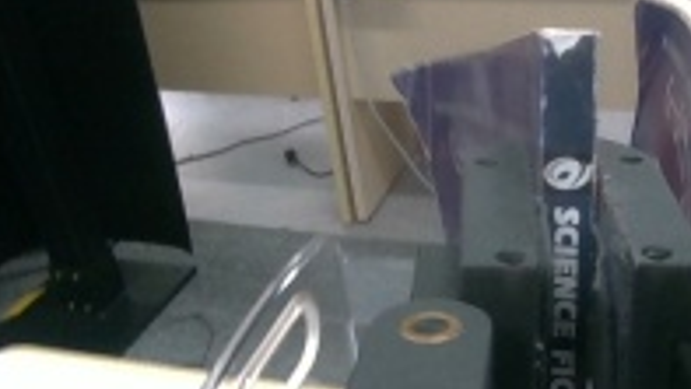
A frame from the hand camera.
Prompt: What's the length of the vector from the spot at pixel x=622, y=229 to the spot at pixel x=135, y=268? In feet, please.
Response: roughly 5.8 feet

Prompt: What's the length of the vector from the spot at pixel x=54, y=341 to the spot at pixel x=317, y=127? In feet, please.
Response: roughly 3.4 feet

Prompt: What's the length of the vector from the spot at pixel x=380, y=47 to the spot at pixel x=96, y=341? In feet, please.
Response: roughly 2.7 feet

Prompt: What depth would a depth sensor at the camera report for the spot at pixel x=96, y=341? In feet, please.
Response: roughly 5.2 feet

